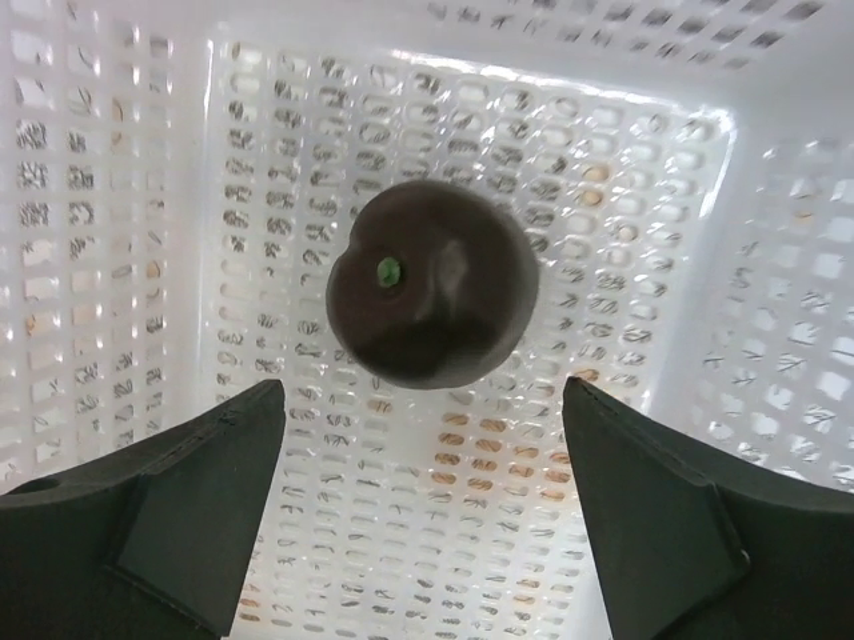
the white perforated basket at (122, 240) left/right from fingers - left by 9.9cm
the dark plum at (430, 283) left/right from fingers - right by 0.2cm
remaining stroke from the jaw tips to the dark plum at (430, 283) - 1.6cm
